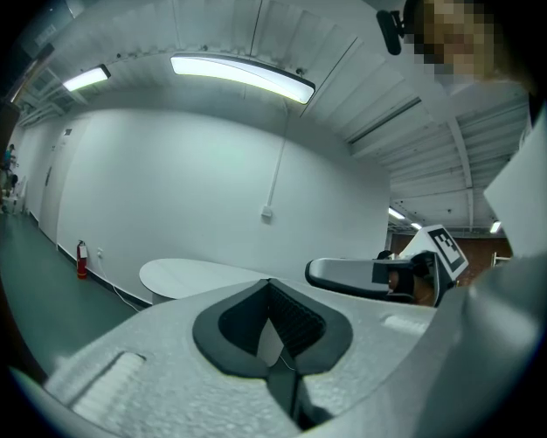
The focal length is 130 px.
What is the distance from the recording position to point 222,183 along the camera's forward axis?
3.818 feet

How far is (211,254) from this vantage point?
3.670 feet

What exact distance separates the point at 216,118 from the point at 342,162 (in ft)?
5.317

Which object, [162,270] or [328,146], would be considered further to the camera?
[328,146]

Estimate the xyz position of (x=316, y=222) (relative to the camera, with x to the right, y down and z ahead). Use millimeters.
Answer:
(476, 40, 1411)

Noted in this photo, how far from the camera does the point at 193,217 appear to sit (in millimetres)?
1088

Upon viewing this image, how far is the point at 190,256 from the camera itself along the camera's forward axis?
3.506 ft

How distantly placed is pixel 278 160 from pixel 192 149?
88.4 centimetres

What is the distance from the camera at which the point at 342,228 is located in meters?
1.515

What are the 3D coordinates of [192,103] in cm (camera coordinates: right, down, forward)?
(-93.4, -133.1, 106.8)

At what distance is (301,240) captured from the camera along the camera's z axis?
4.451ft

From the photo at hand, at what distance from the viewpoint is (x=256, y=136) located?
125.9 centimetres

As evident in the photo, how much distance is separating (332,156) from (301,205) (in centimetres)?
81.7

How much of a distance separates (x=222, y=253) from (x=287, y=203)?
31.10 inches

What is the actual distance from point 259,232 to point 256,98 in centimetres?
158.4

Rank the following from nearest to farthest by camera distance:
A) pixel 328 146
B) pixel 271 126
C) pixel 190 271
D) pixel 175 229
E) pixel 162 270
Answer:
pixel 162 270
pixel 190 271
pixel 175 229
pixel 271 126
pixel 328 146

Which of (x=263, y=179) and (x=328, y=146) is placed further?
(x=328, y=146)

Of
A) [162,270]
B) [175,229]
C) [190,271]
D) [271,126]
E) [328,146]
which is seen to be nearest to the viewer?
[162,270]

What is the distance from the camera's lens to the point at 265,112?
1289 millimetres

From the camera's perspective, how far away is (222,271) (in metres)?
0.997

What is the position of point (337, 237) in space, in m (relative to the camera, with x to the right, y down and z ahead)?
(0.771, 0.223, 1.488)

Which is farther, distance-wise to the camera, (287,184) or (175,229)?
(287,184)

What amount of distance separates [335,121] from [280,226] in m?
1.492
